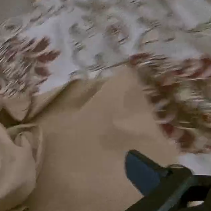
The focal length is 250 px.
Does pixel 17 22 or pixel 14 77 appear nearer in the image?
pixel 14 77

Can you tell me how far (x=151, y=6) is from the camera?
0.42m

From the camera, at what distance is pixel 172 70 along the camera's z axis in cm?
29.8

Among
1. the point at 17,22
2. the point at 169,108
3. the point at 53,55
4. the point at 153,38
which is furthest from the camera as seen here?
the point at 17,22

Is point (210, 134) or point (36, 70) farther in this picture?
point (36, 70)

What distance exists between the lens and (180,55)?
1.067 feet

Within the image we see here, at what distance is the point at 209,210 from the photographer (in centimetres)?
6.5

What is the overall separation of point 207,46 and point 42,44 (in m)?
0.28

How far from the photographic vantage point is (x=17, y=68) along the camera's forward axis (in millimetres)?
409

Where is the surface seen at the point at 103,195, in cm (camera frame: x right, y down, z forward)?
(0.1, 7.4, 19.8)

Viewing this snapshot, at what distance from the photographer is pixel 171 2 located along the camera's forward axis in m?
0.41

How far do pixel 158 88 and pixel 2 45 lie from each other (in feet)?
1.12

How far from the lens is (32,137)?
0.27 m

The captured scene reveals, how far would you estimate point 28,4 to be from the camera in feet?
2.00

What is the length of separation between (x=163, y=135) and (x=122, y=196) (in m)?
0.07

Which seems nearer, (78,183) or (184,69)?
(78,183)

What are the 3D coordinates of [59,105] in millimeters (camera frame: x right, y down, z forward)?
(-58, 0, 310)

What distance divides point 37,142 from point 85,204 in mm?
100

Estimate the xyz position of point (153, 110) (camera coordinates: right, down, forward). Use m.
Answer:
(0.055, 0.006, 0.283)

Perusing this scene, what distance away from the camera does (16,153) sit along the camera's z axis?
20.6 centimetres

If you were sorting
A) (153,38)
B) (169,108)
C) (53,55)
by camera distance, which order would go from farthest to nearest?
(53,55) → (153,38) → (169,108)

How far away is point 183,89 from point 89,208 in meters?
0.16

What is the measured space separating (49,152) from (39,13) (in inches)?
16.23
